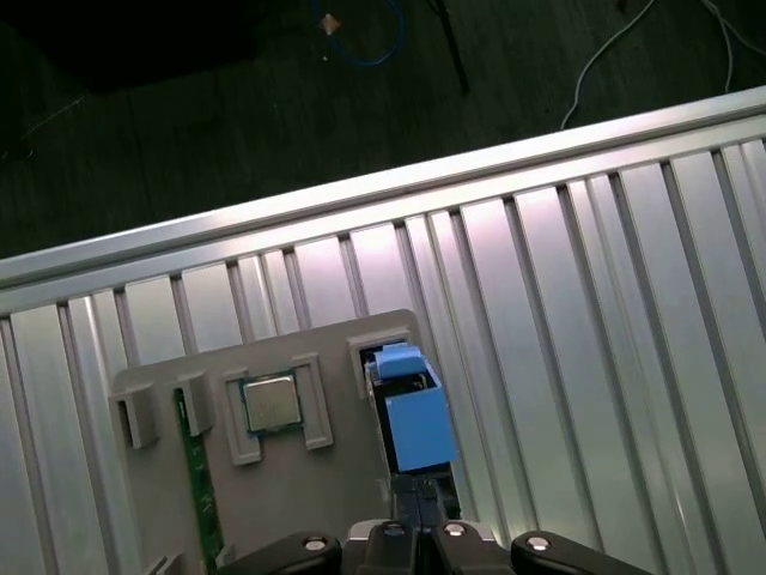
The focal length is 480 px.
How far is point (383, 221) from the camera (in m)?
0.33
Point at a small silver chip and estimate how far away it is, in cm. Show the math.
Location: (272, 407)
Edge pixels: (244, 408), (297, 398)
Size in pixels = sqrt((297 - 244)^2 + (408 - 398)^2) = 54 px
True size ≈ 3.4 cm
Distance = focal length * true size / size in pixels = 480 * 3.4 / 54 = 30.2 cm
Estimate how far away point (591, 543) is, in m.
0.32
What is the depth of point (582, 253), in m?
0.33
